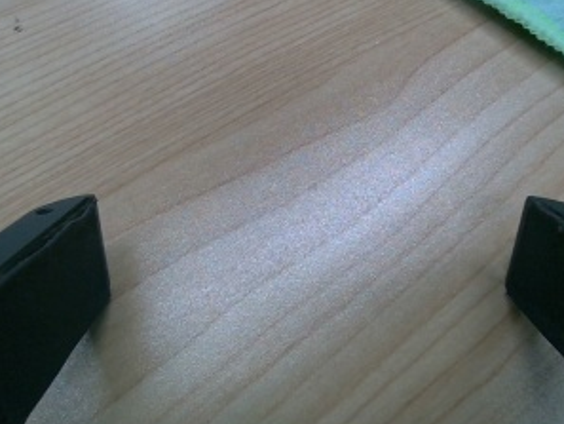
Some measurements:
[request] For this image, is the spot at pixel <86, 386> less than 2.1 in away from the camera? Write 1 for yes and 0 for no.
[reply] 0
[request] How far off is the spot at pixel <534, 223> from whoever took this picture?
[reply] Approximately 3.1 in
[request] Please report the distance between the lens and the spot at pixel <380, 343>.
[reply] Approximately 3.6 in
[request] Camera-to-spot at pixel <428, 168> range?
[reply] Approximately 4.3 in
